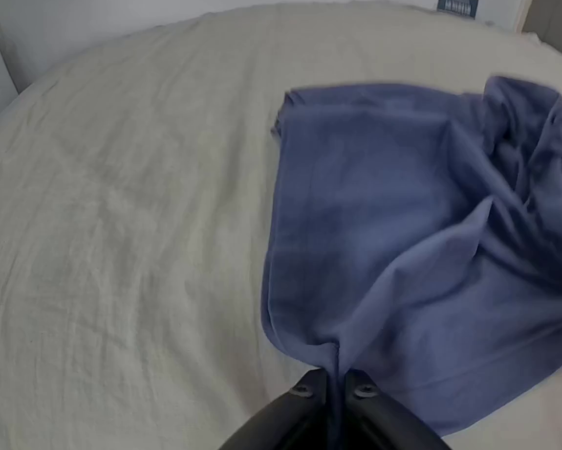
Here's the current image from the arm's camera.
Tell me the distance between the camera and pixel <164, 142>.
approx. 24.2 cm

Could you work out the distance between pixel <371, 223> and pixel <173, 155>?
approx. 17.3 cm

Which is more close to camera, pixel <511, 361> or pixel <173, 155>?
pixel <511, 361>

please estimate depth for pixel <356, 23>
approx. 45.6 cm

Work out how far pixel <508, 279> is from the camera's viewpoint.
approx. 12.4 cm

For this image, determine the depth of pixel <371, 223>.
approx. 15.5 cm

If I'm looking through this camera, how far away is pixel <370, 229>?
approx. 15.3 cm

Pixel <370, 229> from pixel <356, 23>, distance?
approx. 51.9 cm

